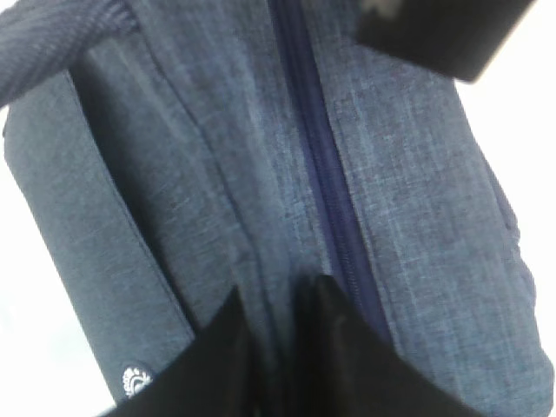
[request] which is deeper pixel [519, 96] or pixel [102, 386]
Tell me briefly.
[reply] Looks like pixel [519, 96].
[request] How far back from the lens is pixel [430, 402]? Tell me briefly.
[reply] Looks like 64 millimeters.
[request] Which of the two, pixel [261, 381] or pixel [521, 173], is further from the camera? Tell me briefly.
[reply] Pixel [521, 173], it's more distant.
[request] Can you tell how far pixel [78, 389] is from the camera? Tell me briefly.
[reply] It's about 245 millimeters away.
